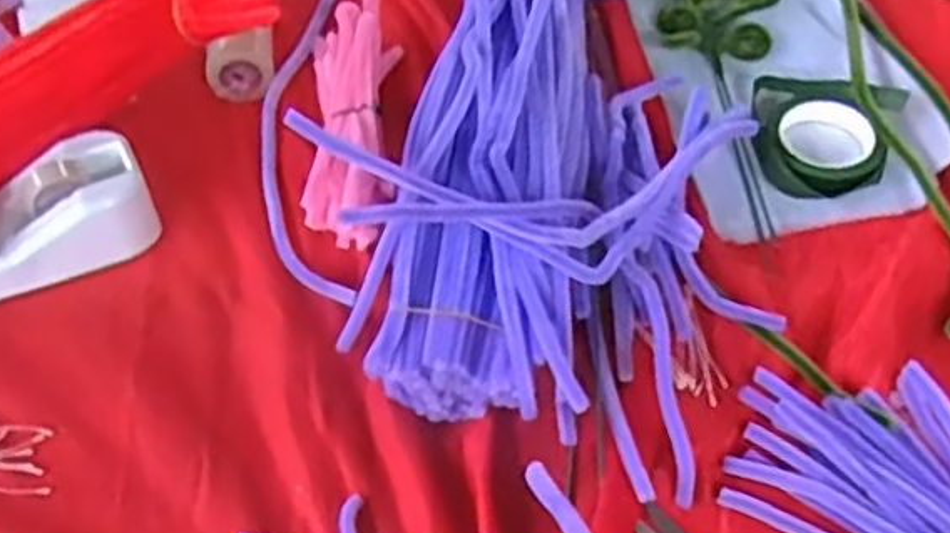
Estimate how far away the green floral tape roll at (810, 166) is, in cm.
54.0
